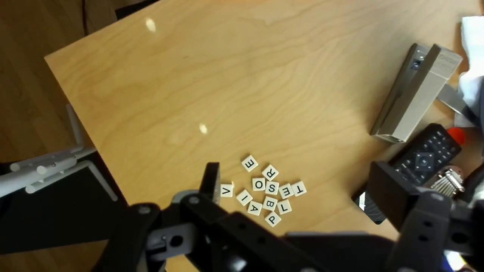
The estimated width of the stapler is 5.8 centimeters.
Along its longest axis, the stapler measures 13.5 centimeters.
The straight-line distance between the table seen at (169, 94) and the stapler seen at (416, 94) is 32.2 centimeters.
The z-distance from the camera to the stapler is 34.6 centimeters.
The distance between the camera and the black remote comes out to 38.4 centimeters.
